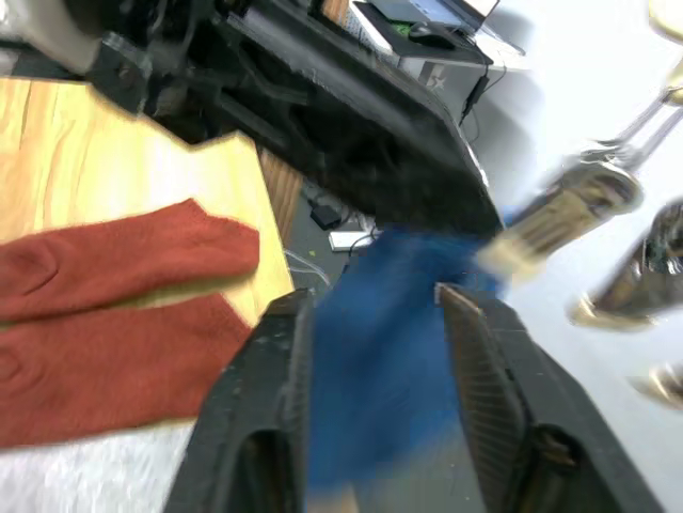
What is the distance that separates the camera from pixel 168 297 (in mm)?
293

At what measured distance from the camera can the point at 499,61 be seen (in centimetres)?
90.5

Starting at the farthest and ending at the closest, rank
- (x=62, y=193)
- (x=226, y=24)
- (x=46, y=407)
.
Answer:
(x=62, y=193)
(x=46, y=407)
(x=226, y=24)

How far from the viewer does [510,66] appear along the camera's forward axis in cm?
90.3

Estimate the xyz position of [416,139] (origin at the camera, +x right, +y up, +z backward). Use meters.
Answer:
(0.016, 0.025, -0.090)

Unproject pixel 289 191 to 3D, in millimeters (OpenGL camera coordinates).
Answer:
(-54, 68, -442)

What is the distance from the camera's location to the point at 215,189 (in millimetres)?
372

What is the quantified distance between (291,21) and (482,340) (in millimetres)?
78

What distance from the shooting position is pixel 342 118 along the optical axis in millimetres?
89

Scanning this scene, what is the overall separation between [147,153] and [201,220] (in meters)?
0.103

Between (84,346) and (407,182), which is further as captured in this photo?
(84,346)

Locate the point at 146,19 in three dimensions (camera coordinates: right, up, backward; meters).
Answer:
(-0.043, 0.052, -0.090)

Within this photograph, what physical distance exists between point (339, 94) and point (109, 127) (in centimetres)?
38.3

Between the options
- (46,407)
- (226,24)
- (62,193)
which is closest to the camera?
(226,24)

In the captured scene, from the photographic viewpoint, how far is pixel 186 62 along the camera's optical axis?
9.0cm

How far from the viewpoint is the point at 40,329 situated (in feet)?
0.811

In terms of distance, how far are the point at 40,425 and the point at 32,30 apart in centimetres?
19.9

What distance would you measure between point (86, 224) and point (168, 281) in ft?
0.254

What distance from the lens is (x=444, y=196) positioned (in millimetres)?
96

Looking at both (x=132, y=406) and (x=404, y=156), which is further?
(x=132, y=406)

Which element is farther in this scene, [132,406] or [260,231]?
[260,231]

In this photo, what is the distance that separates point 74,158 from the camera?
0.354 m

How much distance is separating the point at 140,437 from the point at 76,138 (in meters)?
0.280
